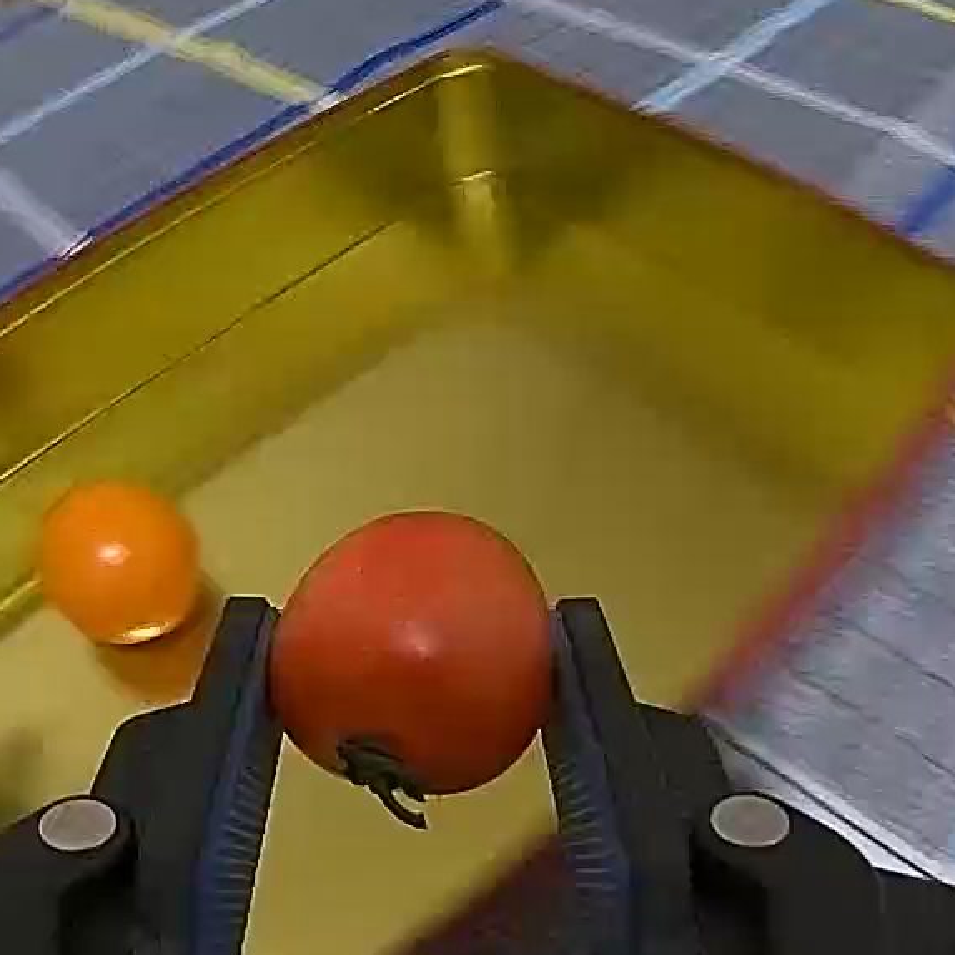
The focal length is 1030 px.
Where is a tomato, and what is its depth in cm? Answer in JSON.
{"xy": [411, 651], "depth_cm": 9.8}
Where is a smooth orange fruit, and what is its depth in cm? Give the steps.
Location: (115, 554)
Edges: (105, 482), (130, 643)
Apparent size = sqrt((130 - 105)^2 + (643 - 482)^2) = 163 px
Physical size: about 3.5 cm
Depth = focal length * physical size / apparent size = 1030 * 3.5 / 163 = 22.1 cm
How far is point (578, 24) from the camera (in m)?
0.396
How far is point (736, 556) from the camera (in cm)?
21.7
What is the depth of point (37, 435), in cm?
25.9
